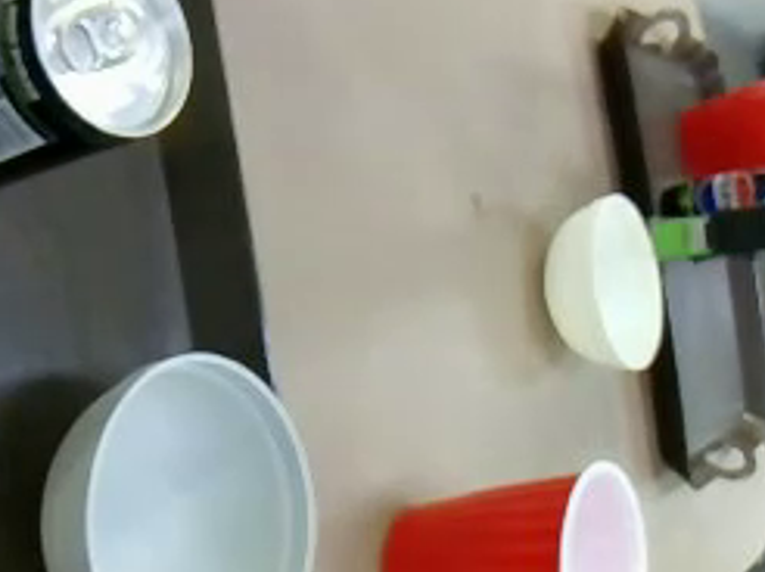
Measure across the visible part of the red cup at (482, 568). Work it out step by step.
Real span ≈ 12.9 cm
Endpoints: (384, 568), (645, 568)
Span in pixels = 645 - 384 = 261 px
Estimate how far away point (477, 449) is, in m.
0.65
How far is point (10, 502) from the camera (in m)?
0.40
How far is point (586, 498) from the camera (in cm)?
50.5
